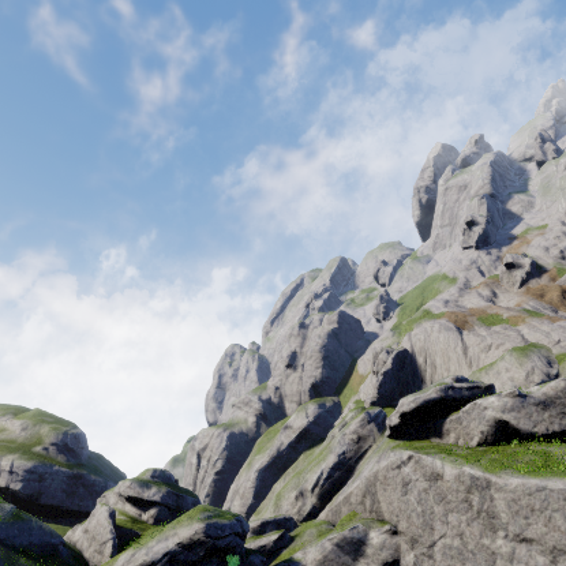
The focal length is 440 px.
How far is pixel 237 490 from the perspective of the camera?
6429 cm

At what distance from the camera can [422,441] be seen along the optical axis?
3961cm

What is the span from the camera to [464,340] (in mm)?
63265

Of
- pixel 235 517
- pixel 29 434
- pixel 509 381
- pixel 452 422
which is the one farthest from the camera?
pixel 29 434

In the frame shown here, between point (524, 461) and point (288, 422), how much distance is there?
42984mm

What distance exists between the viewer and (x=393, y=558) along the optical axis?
112 feet

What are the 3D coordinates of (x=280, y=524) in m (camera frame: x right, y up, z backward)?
(-0.33, -23.65, -40.31)

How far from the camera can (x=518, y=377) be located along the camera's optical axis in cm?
4943

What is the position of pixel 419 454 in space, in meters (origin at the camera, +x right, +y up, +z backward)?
(10.94, -14.18, -35.48)

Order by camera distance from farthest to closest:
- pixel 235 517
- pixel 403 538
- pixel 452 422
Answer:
pixel 452 422 → pixel 403 538 → pixel 235 517

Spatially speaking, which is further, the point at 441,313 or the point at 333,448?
the point at 441,313

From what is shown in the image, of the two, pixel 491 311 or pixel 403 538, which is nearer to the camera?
pixel 403 538

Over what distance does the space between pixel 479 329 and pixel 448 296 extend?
16.1 m

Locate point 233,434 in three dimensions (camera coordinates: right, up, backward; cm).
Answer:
(-879, -2685, -7355)

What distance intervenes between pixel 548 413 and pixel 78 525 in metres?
41.1

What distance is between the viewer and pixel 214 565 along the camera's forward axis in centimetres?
2948

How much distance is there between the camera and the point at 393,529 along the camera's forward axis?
35082 millimetres

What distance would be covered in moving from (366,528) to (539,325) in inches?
1545

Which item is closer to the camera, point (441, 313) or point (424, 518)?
point (424, 518)

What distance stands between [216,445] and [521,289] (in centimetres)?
5712

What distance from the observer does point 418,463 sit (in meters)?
35.0

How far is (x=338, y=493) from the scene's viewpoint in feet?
144

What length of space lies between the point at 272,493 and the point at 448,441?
33784mm
